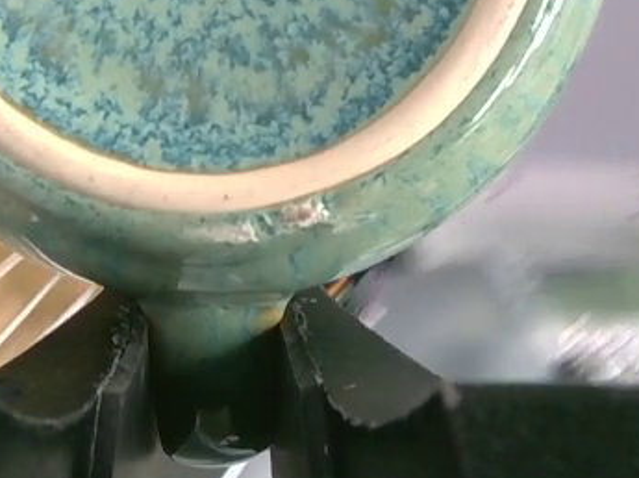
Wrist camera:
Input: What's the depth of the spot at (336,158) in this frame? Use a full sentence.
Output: In camera coordinates, the spot at (336,158) has a depth of 6.9 cm.
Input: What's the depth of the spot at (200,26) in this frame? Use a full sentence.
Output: In camera coordinates, the spot at (200,26) has a depth of 6.7 cm.
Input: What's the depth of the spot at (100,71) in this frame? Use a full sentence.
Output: In camera coordinates, the spot at (100,71) has a depth of 6.6 cm.
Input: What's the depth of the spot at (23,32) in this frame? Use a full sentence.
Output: In camera coordinates, the spot at (23,32) has a depth of 6.5 cm.
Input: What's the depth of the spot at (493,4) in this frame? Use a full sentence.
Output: In camera coordinates, the spot at (493,4) has a depth of 7.0 cm.
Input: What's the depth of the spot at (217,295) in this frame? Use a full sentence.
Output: In camera coordinates, the spot at (217,295) has a depth of 8.8 cm.
